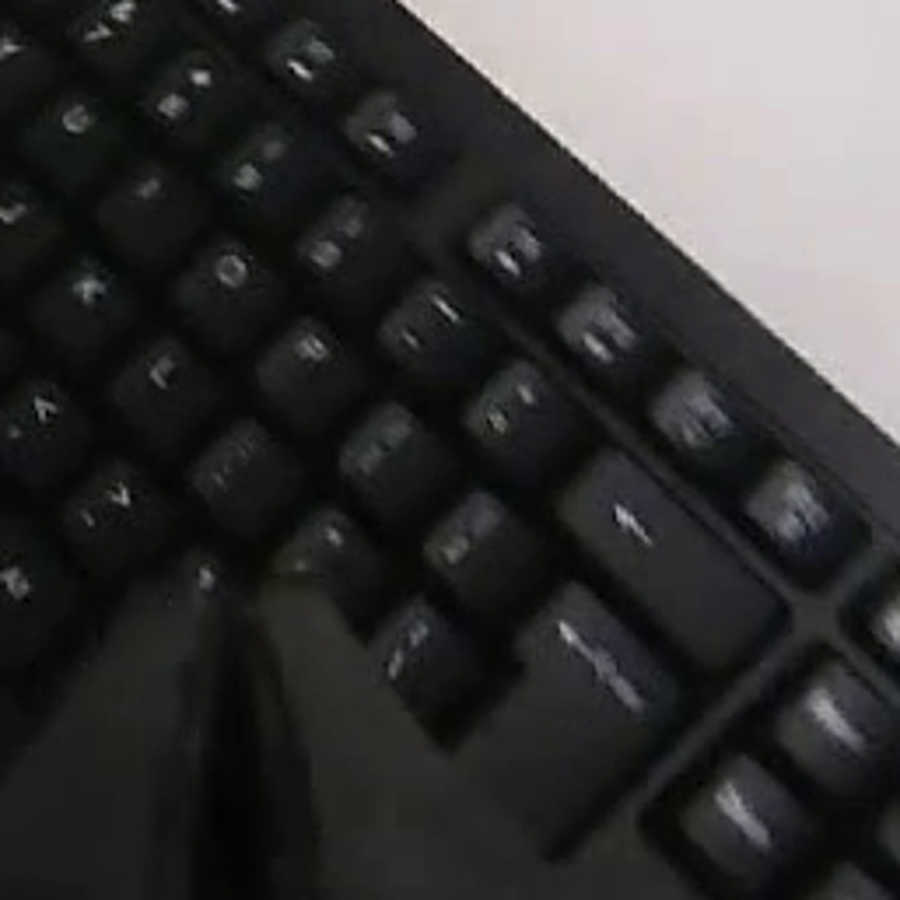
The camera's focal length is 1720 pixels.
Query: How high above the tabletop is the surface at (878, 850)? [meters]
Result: 0.024 m
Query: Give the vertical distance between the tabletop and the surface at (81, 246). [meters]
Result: 0.020 m
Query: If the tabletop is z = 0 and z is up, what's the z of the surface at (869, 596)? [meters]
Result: 0.024 m
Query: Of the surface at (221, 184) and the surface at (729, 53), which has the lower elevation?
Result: The surface at (729, 53)
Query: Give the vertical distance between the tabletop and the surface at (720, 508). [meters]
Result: 0.023 m
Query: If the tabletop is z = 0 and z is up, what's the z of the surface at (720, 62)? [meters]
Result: 0.000 m
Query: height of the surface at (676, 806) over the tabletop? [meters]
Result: 0.023 m
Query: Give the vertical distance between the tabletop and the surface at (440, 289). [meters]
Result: 0.023 m
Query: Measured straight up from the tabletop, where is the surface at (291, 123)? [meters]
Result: 0.021 m
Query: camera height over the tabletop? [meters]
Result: 0.287 m
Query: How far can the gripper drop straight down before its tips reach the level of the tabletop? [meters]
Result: 0.163 m
